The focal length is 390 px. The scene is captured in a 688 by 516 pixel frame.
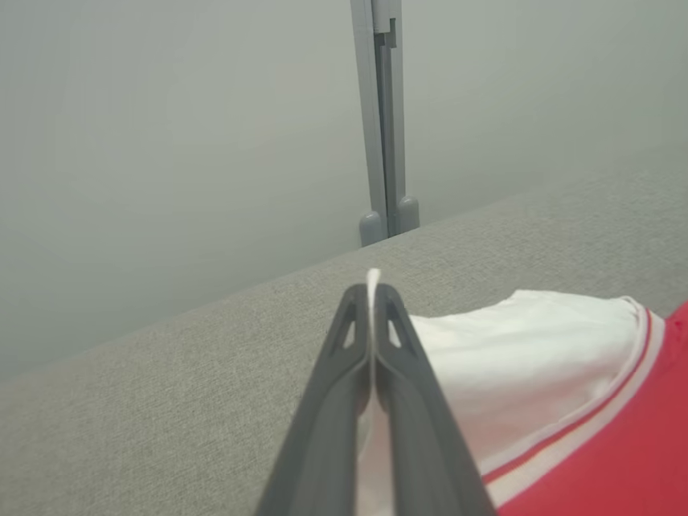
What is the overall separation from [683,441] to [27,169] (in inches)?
22.30

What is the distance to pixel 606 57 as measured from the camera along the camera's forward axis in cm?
66.0

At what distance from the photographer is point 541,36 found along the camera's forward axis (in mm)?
593

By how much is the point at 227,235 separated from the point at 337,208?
0.163 m

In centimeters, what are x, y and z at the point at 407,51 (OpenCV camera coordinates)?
(8.7, -28.0, 53.2)

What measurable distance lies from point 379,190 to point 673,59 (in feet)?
2.237

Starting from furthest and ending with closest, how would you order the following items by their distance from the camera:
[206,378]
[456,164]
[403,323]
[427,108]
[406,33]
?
[456,164] → [427,108] → [406,33] → [206,378] → [403,323]

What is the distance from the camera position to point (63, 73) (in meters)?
0.397

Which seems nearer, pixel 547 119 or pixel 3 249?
pixel 3 249

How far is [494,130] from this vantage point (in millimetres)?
650

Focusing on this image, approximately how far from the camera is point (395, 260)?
1.013 feet

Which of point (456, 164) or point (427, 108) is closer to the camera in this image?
point (427, 108)

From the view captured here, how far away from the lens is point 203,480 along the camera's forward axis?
0.581 feet

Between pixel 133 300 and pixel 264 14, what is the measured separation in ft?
1.266

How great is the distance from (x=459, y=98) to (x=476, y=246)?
1.253ft

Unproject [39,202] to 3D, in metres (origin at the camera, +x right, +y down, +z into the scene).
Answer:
(-0.325, -0.059, 0.441)

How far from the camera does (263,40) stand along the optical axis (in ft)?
1.481

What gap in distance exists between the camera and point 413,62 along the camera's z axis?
1.782ft

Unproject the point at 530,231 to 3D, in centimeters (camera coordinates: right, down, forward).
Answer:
(15.3, -2.1, 31.2)

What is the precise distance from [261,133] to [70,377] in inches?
13.40

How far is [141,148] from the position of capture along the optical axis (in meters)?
0.456

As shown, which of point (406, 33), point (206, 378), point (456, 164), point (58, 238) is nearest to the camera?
point (206, 378)

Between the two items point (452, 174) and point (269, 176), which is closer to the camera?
point (269, 176)
